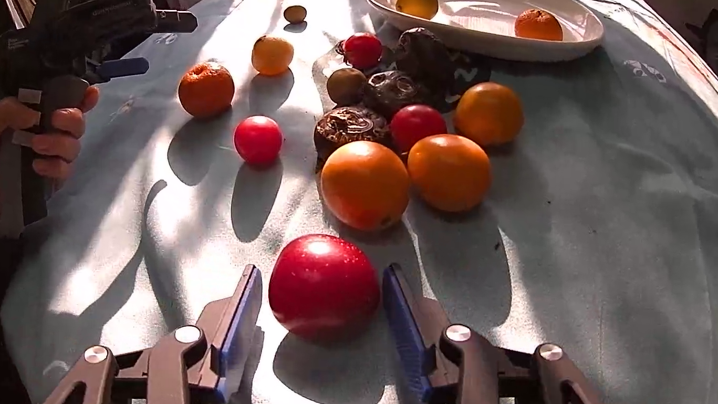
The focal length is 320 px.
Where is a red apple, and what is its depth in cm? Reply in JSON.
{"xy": [324, 287], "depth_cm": 10.0}
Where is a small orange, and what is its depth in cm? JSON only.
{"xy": [538, 24], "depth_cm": 19.6}
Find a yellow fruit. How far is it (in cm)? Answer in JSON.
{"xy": [416, 1], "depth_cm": 25.1}
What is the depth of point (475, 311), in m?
0.111
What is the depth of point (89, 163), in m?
0.247
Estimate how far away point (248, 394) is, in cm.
10.4
